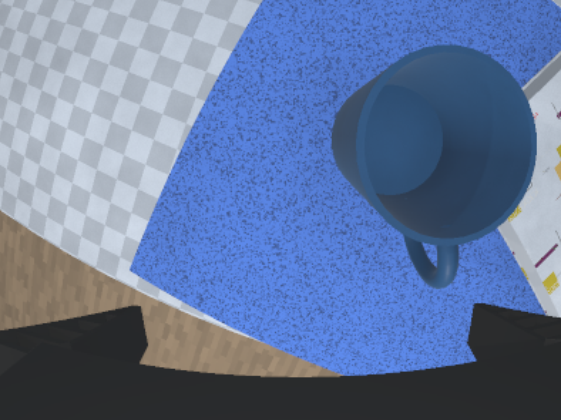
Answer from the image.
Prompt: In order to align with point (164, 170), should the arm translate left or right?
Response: left

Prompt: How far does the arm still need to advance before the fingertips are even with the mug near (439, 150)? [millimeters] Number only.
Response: 129

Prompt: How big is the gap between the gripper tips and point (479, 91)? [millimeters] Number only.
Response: 130

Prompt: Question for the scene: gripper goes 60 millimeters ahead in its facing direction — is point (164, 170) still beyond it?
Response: Yes

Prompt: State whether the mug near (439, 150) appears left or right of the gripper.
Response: right

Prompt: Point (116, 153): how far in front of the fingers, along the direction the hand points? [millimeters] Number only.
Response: 130

